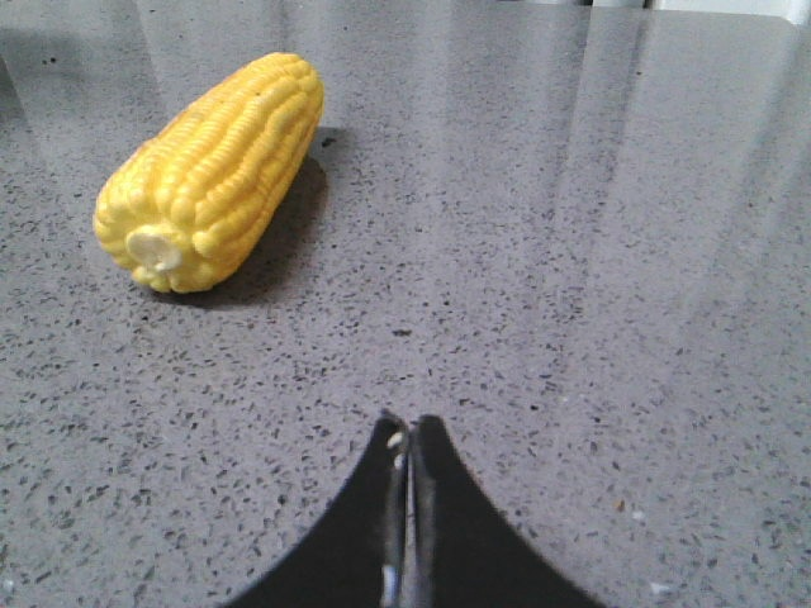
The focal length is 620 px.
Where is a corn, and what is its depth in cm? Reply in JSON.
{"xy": [209, 171], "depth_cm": 19.9}
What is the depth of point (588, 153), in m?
0.323
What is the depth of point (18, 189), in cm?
27.5
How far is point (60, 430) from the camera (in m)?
0.170
